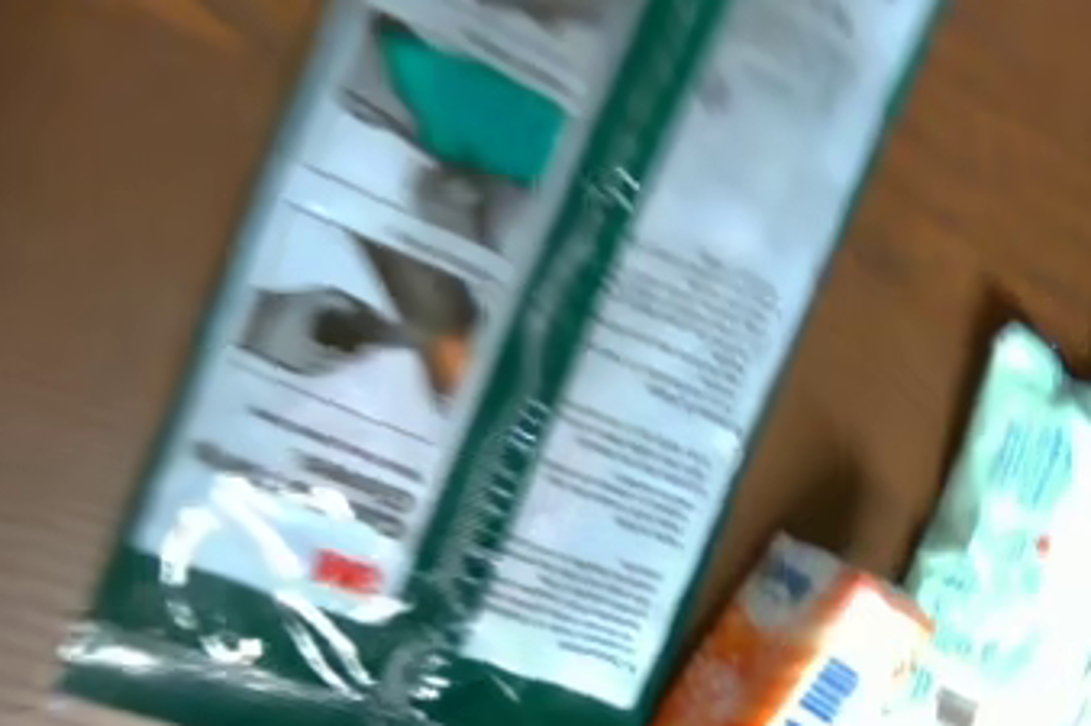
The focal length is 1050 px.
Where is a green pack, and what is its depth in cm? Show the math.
Position in the image: (592, 108)
Edge pixels: (252, 204), (760, 419)
Apparent span = √((760 - 252)² + (419 - 204)²) = 552 px
Real span ≈ 13.4 cm
Depth = focal length · real span / apparent span = 1050 · 13.4 / 552 = 25.5 cm
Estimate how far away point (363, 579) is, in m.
0.255
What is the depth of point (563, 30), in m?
0.245
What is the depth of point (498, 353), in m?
0.254
